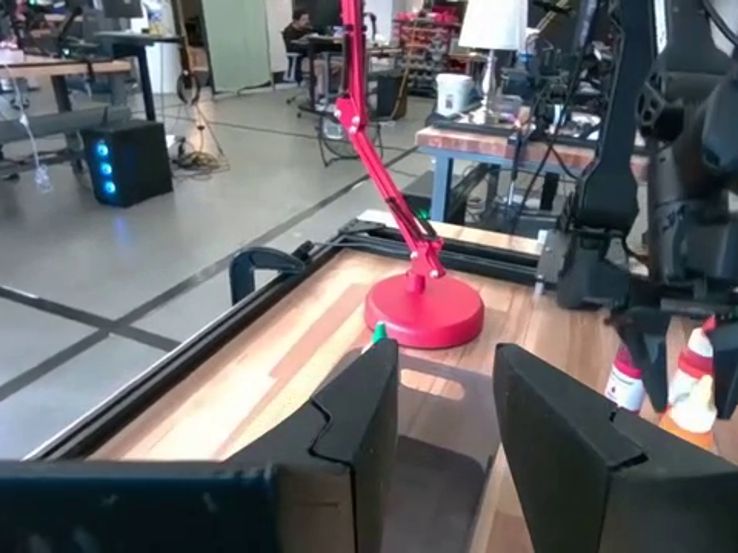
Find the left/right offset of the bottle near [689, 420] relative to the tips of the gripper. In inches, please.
right 7.6

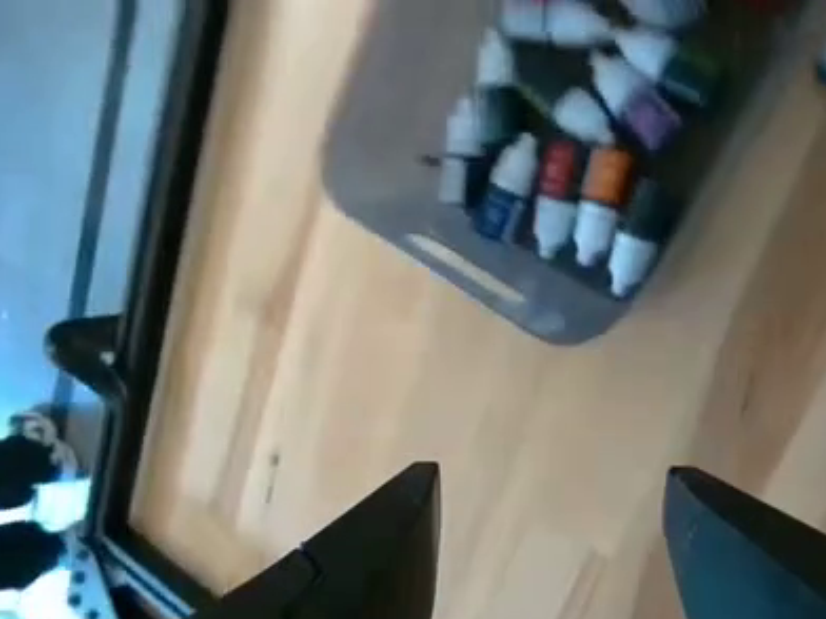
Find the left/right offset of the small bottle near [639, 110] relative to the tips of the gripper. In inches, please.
right 1.7

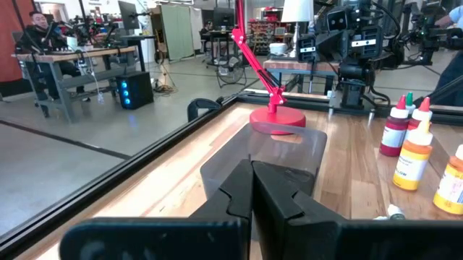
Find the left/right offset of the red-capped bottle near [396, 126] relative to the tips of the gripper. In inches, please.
right 11.7

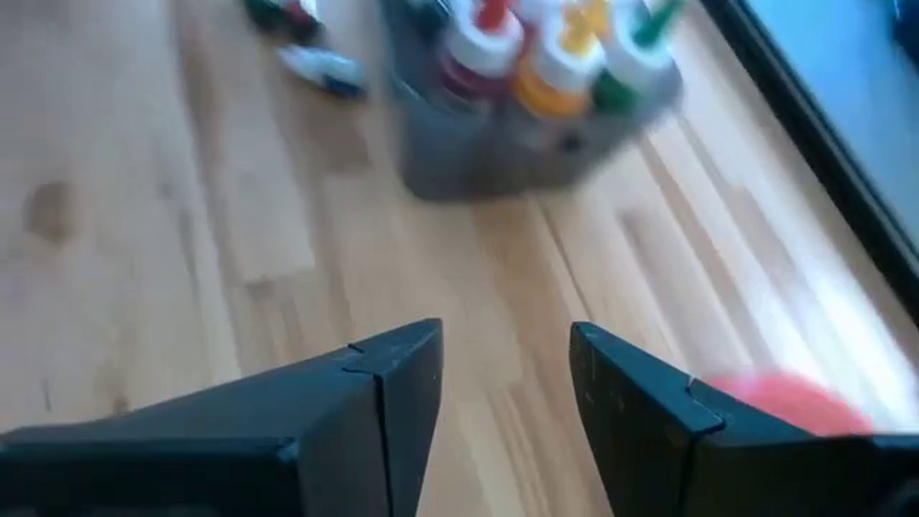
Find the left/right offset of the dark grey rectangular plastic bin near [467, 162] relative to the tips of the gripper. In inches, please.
left 0.4

